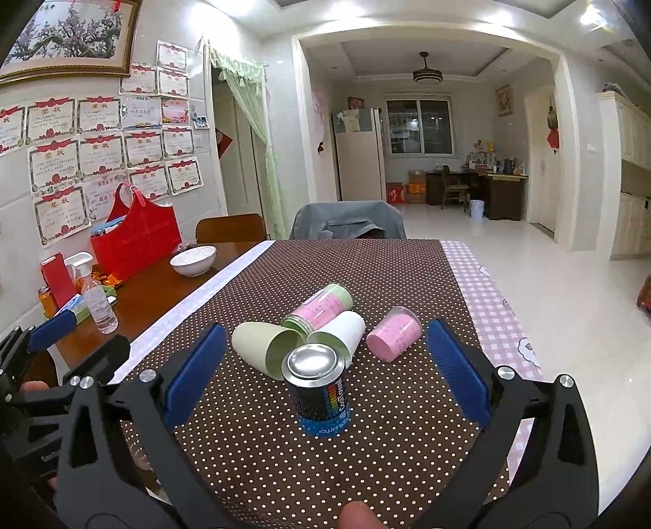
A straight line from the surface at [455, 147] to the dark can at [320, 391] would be 5.298 m long.
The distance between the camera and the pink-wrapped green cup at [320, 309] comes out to 0.404 m.
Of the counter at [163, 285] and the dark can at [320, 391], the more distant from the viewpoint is the counter.
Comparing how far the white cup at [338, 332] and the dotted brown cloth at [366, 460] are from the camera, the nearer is the dotted brown cloth.
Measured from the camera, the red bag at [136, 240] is 0.803 m away.
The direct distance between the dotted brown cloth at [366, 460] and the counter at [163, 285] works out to 0.754 m.
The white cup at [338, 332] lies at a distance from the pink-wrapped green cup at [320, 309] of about 0.073 m.
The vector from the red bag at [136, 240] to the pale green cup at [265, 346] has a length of 0.862 m.
